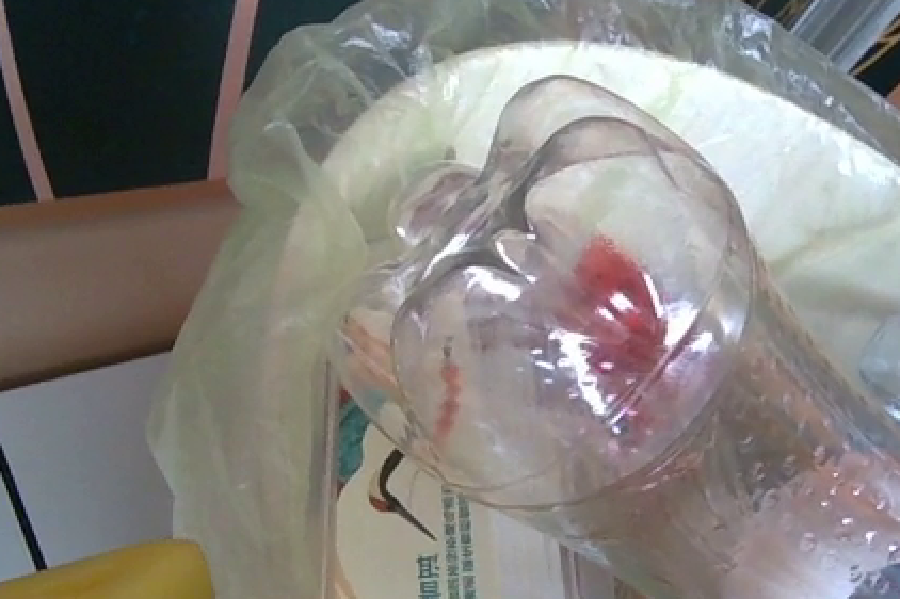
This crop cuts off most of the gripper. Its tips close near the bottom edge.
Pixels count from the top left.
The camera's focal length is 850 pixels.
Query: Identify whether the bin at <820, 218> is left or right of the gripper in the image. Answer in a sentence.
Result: The lateral correction needed for the bin at <820, 218> is to the right.
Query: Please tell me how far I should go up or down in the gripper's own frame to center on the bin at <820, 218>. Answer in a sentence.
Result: In the gripper's frame, the vertical correction needed to align with the bin at <820, 218> is 3.3 cm down.
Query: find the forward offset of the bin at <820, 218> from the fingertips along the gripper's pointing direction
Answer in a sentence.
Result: The fingertips would come level with the bin at <820, 218> after a forward move of 18.5 cm.
